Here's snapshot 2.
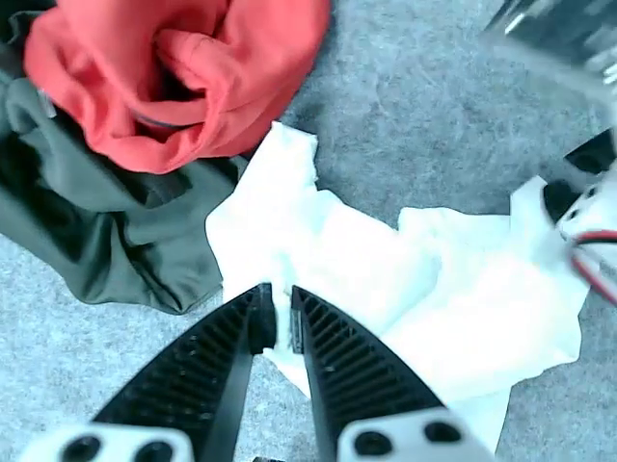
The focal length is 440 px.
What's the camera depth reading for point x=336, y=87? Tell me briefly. That's 25.3 cm.
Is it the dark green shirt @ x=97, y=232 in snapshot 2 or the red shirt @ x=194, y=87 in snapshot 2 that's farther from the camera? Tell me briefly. The dark green shirt.
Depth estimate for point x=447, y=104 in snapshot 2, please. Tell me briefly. That's 25.0 cm.
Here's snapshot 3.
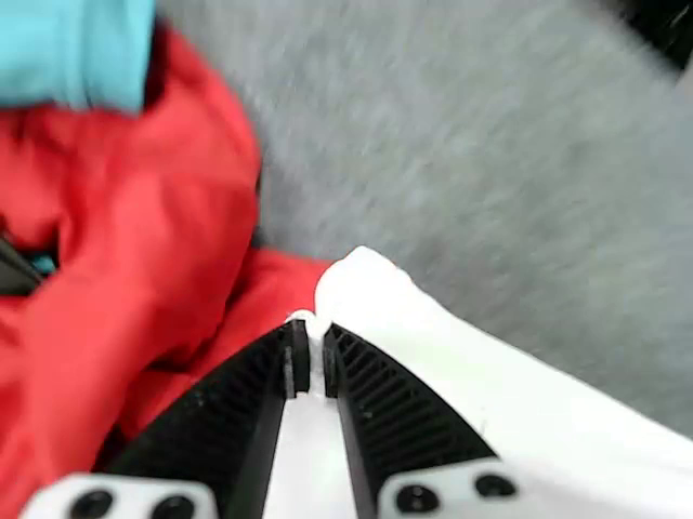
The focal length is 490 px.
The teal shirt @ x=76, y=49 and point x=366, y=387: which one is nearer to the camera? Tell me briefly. The closer one is point x=366, y=387.
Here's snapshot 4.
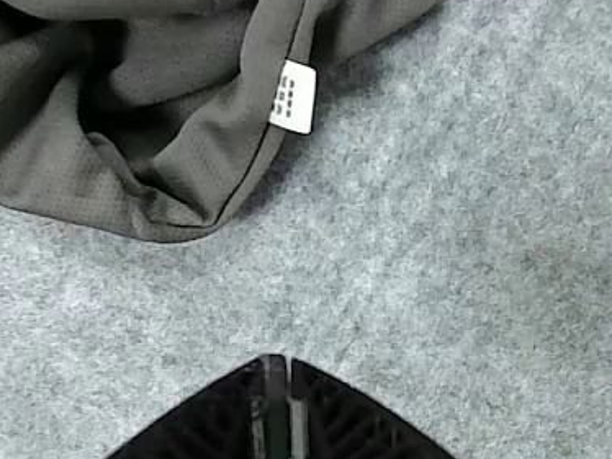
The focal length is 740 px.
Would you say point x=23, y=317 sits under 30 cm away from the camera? yes
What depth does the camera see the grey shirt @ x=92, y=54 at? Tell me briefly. 19.0 cm or so.
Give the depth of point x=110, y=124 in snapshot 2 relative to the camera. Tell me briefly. Roughly 17.9 cm from the viewpoint.
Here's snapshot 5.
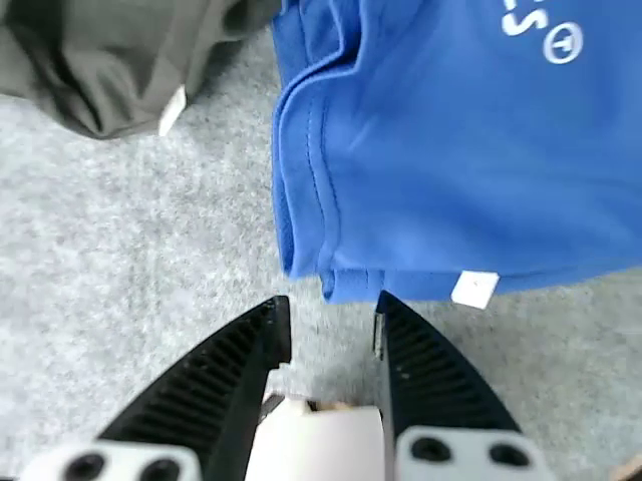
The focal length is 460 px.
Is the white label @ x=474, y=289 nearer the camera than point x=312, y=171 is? no
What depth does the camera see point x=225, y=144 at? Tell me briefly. About 19.4 cm from the camera.
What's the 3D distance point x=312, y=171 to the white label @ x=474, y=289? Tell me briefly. Estimated: 9.3 cm.
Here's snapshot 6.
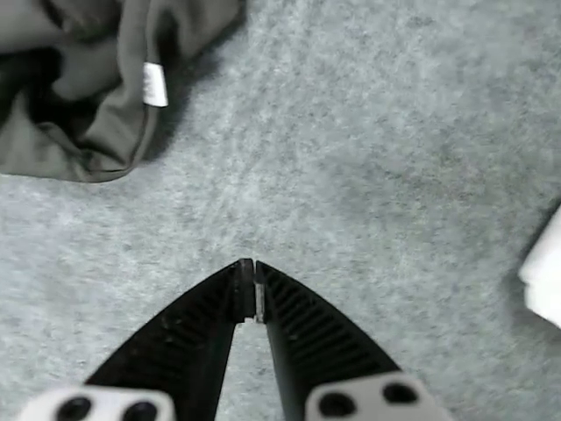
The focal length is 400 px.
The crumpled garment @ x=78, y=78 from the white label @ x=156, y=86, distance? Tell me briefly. Roughly 4.3 cm in a straight line.
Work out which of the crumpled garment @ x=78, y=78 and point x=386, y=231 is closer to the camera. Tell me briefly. It's the crumpled garment @ x=78, y=78.
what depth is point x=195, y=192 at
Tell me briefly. It's 19.1 cm away.
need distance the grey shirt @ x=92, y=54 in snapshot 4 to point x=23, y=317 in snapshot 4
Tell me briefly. Somewhere around 8.0 cm.
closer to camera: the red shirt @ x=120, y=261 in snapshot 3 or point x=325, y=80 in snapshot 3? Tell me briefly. It's the red shirt @ x=120, y=261 in snapshot 3.
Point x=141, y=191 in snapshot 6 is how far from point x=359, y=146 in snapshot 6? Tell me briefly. Roughly 10.6 cm.
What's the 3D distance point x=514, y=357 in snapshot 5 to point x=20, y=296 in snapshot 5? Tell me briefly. Roughly 24.5 cm in a straight line.
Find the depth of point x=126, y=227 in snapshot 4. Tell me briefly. That's 18.2 cm.
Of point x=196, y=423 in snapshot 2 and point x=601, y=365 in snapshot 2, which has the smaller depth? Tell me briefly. Point x=196, y=423 in snapshot 2 is closest.
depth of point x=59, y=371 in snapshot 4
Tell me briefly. 21.9 cm, roughly.
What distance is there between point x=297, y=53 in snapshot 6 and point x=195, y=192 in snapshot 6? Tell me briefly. Straight line: 7.9 cm.
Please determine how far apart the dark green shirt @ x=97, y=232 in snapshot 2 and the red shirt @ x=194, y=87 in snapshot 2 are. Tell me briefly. Looks like 11.6 cm.
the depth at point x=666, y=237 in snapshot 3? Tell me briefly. Approximately 27.1 cm.
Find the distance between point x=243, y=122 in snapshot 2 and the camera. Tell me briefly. Point x=243, y=122 in snapshot 2 sits about 19.9 cm away.
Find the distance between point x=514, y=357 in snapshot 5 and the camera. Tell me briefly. I'd estimate 22.9 cm.
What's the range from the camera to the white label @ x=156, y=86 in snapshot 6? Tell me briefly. Its depth is about 14.7 cm.
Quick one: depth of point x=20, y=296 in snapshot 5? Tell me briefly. About 22.3 cm.
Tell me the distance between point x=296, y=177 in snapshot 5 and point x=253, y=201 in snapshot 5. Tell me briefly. Roughly 4.0 cm in a straight line.
